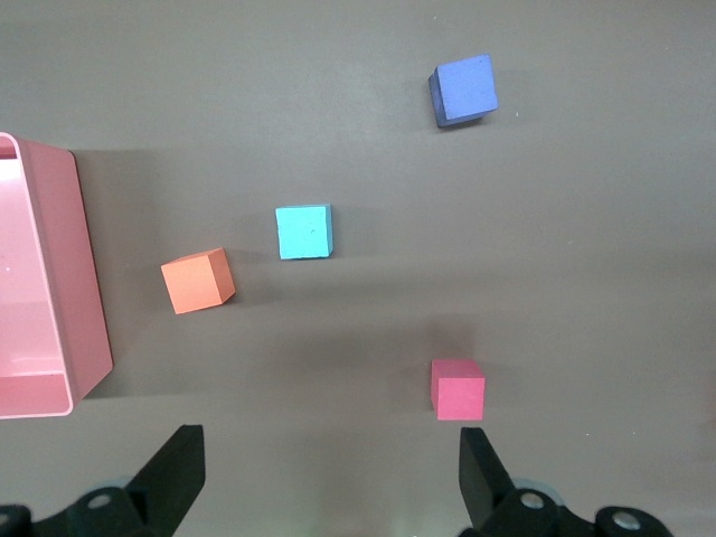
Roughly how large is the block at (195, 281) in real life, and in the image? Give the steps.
Physical size: about 7.7 cm
Opposite edges: (168, 290), (229, 272)
Size in pixels = sqrt((229 - 168)^2 + (290 - 272)^2) = 64 px
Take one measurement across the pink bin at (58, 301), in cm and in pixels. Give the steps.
Physical size: about 31.8 cm
Opposite edges: (55, 148), (55, 415)
Size in pixels = 415 - 148 = 267 px
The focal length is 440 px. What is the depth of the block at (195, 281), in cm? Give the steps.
Distance from the camera = focal length * physical size / size in pixels = 440 * 7.7 / 64 = 52.9 cm
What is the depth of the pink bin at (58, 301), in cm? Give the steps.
Distance from the camera = focal length * physical size / size in pixels = 440 * 31.8 / 267 = 52.4 cm
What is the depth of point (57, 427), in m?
0.624
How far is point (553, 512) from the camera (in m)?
0.101
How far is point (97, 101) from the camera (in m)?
0.534
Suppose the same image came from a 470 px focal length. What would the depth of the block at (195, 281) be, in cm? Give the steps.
Distance from the camera = focal length * physical size / size in pixels = 470 * 7.7 / 64 = 56.5 cm
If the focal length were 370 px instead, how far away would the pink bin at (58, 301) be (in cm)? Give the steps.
Distance from the camera = focal length * physical size / size in pixels = 370 * 31.8 / 267 = 44.1 cm
